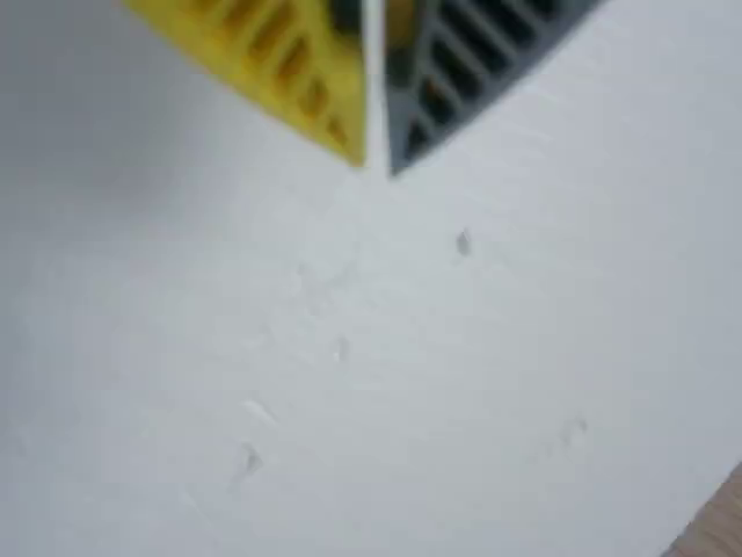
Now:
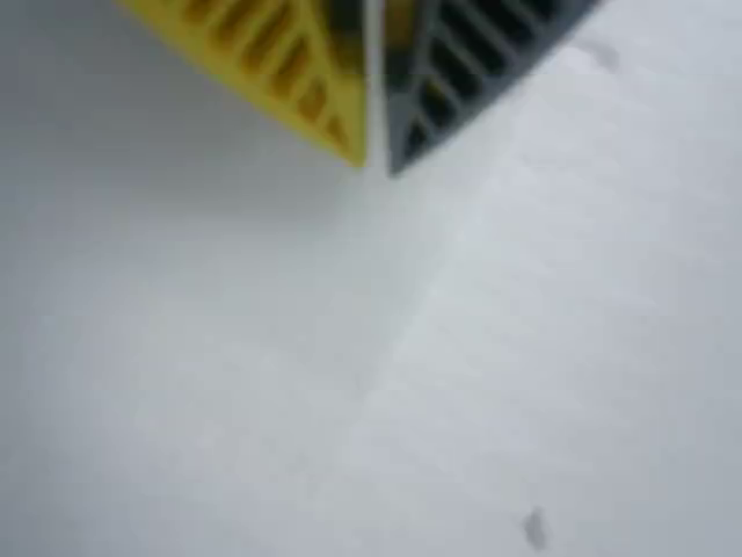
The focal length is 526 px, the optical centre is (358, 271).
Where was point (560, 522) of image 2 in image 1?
out of view
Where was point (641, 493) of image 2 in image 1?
out of view
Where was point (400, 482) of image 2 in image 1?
out of view
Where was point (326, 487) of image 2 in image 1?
out of view
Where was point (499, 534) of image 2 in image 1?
out of view
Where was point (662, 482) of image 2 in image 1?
out of view
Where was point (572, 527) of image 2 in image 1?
out of view
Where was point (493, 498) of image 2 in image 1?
out of view
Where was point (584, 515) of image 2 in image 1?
out of view
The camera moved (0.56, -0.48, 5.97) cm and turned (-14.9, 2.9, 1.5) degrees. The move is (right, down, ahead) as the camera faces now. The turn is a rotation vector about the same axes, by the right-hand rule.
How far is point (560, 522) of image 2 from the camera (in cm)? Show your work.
Match in image 1: out of view, so can't triangulate
Depth by eye ≈ 13.9 cm
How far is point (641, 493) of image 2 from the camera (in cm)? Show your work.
Match in image 1: out of view, so can't triangulate
Depth by eye ≈ 13.8 cm
